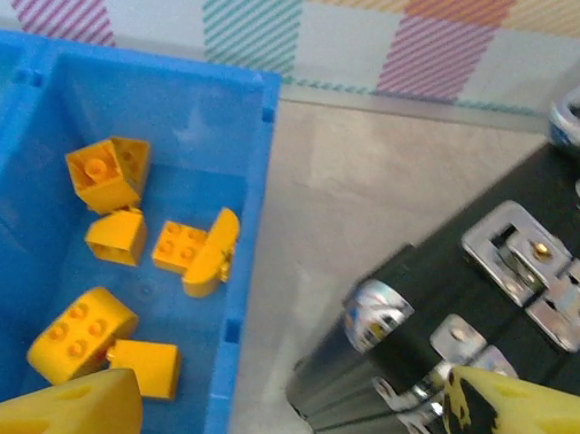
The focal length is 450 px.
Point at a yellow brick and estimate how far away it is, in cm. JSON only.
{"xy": [115, 237], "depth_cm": 31.2}
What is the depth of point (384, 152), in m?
0.422
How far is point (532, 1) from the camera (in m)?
0.373
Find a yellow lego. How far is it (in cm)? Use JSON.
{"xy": [69, 351], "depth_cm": 26.9}
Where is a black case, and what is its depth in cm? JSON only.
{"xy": [434, 274], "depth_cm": 13.1}
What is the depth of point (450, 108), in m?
0.478
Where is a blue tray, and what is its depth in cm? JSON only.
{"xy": [16, 263], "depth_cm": 26.2}
